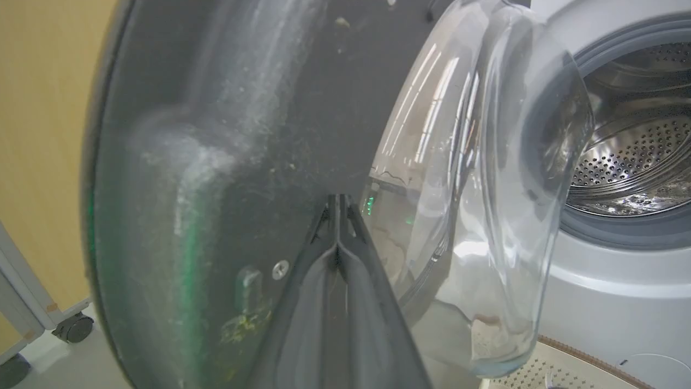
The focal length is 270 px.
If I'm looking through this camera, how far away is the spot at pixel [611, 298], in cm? 44.3 centimeters
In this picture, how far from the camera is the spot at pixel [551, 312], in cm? 50.9 centimeters
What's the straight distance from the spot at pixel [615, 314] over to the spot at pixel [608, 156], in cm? 40.5 centimeters
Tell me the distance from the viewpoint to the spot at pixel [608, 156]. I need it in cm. 64.0 centimeters
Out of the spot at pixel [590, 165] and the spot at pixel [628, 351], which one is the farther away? the spot at pixel [590, 165]
